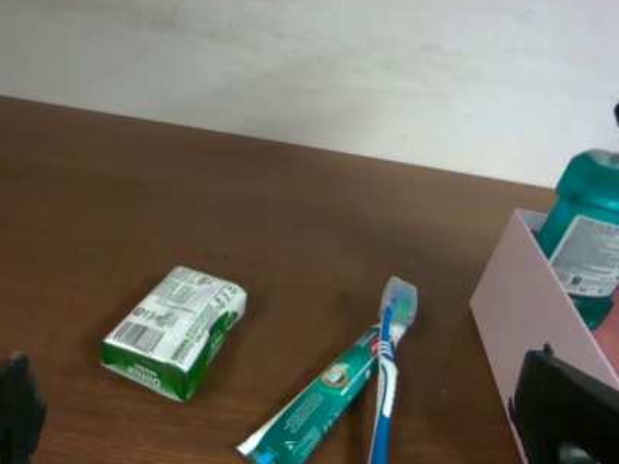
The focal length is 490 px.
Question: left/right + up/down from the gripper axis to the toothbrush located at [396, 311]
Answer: 3.1in right and 5.5in down.

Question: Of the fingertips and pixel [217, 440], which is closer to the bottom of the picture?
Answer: Pixel [217, 440].

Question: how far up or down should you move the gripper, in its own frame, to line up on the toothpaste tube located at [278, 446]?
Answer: 6.1in down.

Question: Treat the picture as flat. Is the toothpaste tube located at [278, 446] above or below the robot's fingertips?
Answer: Below.

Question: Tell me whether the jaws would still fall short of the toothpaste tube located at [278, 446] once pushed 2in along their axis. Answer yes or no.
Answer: Yes.

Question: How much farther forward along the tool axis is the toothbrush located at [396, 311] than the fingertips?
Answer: Approx. 7.8in.

